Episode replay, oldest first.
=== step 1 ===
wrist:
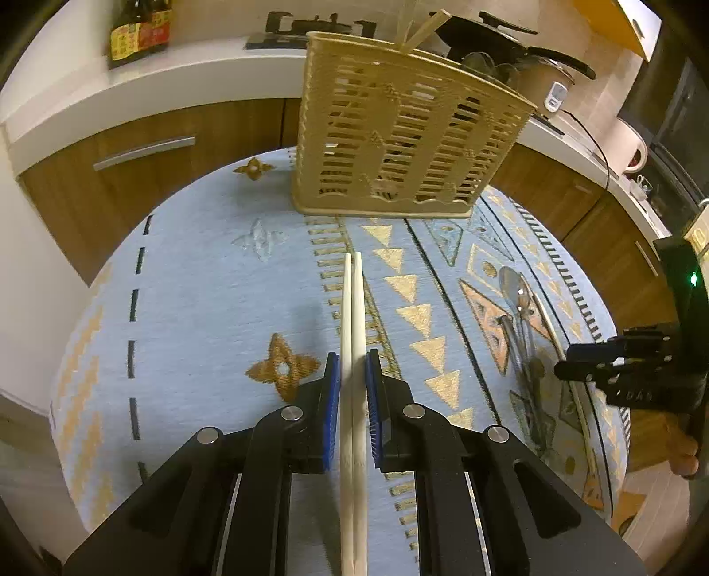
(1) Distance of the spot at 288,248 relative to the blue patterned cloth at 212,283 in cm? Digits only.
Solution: 6.2
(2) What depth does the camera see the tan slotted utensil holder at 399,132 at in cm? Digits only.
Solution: 16.6
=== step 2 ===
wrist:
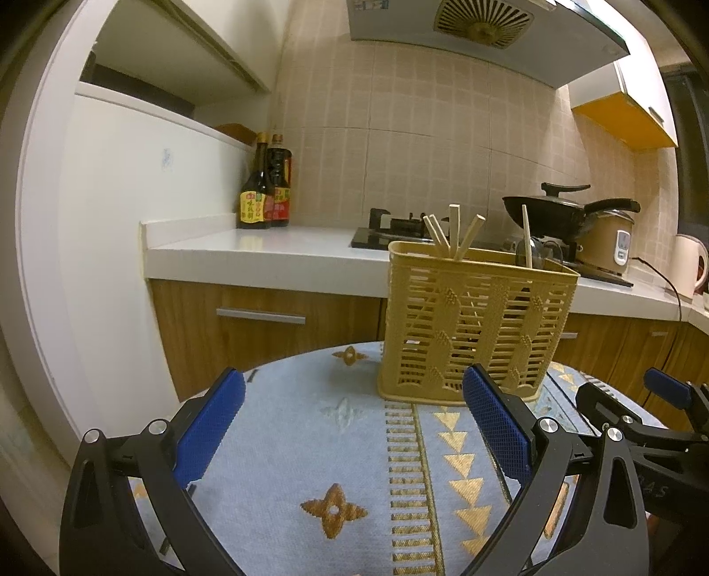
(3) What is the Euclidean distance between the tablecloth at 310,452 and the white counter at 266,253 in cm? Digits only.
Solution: 25.4
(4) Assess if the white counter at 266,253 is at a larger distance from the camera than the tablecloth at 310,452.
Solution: yes
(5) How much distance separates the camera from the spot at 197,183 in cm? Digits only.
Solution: 49.1
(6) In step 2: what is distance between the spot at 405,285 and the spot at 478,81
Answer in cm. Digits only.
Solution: 103.2
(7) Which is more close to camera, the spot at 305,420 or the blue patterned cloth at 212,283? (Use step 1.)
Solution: spot at 305,420
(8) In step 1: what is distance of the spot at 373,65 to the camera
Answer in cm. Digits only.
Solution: 11.9
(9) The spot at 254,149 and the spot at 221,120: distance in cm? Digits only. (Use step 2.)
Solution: 26.8
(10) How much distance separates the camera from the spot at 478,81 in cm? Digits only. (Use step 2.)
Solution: 71.4
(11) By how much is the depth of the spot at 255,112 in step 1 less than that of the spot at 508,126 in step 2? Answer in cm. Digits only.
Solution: 52.5
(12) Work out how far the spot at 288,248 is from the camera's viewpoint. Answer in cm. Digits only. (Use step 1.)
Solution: 19.9
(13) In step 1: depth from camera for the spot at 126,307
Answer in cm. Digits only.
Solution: 14.5
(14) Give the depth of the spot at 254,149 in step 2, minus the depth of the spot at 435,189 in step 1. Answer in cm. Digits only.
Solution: 50.4
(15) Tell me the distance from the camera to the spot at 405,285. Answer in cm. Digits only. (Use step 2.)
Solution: 21.7
